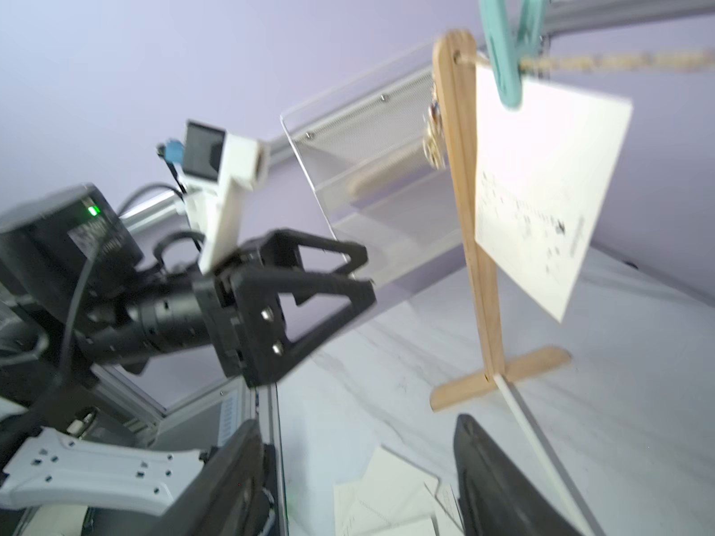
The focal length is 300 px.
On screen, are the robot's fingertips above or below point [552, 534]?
above
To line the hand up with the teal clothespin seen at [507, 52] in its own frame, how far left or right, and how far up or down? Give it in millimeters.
77 mm right, then 108 mm up
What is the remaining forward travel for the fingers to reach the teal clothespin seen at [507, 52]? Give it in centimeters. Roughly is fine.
12 cm
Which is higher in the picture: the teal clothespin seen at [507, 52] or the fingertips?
the teal clothespin seen at [507, 52]
